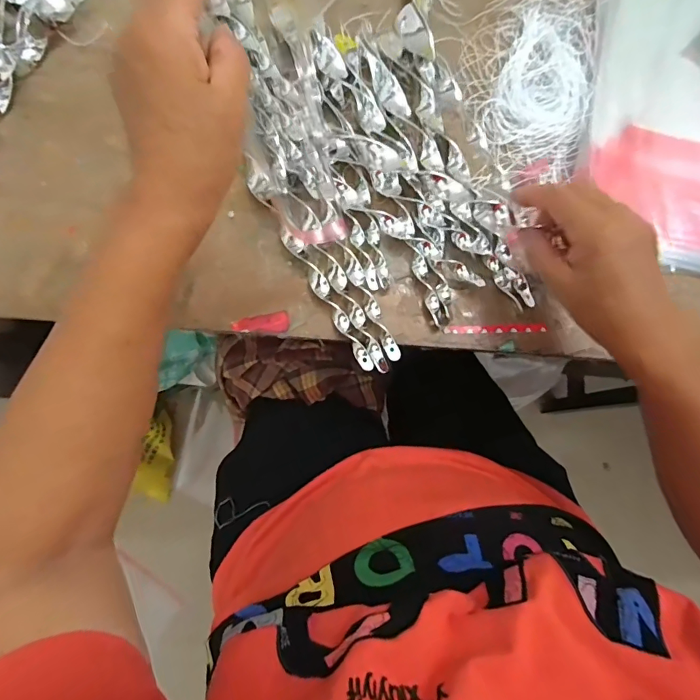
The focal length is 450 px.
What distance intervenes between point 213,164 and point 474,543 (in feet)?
1.01

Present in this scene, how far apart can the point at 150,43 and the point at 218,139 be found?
0.05 metres

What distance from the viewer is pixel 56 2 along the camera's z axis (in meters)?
0.40

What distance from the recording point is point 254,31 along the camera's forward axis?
1.336ft

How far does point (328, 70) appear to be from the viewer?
42.2 cm

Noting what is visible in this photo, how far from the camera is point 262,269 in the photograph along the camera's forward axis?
1.292 feet

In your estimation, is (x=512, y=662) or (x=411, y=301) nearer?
(x=512, y=662)

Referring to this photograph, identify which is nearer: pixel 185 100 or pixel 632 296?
pixel 185 100

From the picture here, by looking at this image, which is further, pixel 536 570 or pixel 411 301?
pixel 411 301

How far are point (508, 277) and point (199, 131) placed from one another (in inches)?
10.97

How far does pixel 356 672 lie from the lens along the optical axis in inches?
8.36

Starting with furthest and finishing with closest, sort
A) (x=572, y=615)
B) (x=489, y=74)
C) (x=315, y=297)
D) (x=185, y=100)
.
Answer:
(x=489, y=74)
(x=315, y=297)
(x=572, y=615)
(x=185, y=100)

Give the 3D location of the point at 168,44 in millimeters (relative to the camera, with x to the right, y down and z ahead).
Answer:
(-84, -141, 204)

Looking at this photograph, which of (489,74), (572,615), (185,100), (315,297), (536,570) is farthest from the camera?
(489,74)

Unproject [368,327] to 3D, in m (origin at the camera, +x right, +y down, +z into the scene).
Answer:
(0.016, -0.019, 0.377)

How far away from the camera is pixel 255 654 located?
0.26 m

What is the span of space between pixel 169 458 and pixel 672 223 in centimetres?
99.7

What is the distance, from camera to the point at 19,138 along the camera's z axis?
41.3cm

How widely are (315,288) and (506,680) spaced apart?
0.29 meters

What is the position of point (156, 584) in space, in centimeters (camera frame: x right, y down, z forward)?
(-43.0, 52.1, 98.3)

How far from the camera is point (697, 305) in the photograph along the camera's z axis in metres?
0.40

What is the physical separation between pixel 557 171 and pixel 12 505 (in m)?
0.47

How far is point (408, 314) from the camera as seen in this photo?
0.39 m
